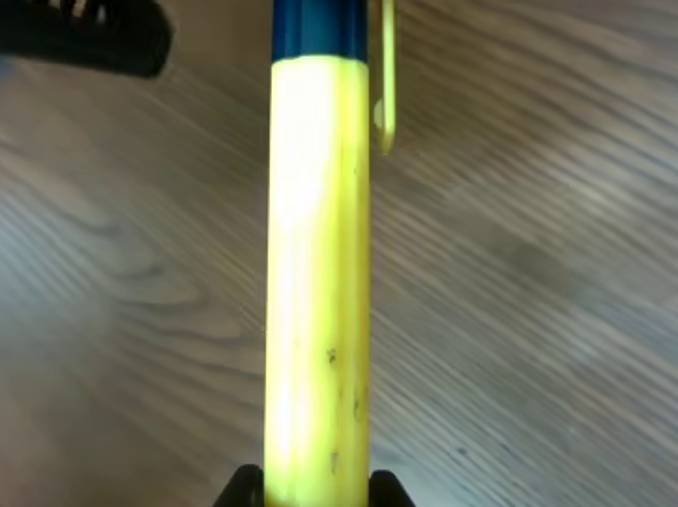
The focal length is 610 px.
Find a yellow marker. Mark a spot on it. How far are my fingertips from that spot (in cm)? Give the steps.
Where the fingertips would meet: pixel (323, 500), depth ≈ 9.5 cm
Yellow marker: pixel (319, 225), depth ≈ 8.0 cm
Ahead = object depth − fingertip depth = 8.0 − 9.5 = -1.5 cm
Right of the fingertips ≈ -0.1 cm
Down from the fingertips ≈ -4.2 cm
Straight-line distance = √(ahead² + right² + down²) = √((-1.5)² + (-0.1)² + (-4.2)²) = 4.5 cm
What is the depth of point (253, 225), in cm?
26.3
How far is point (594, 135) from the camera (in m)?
0.20
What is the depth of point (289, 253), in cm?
8.1
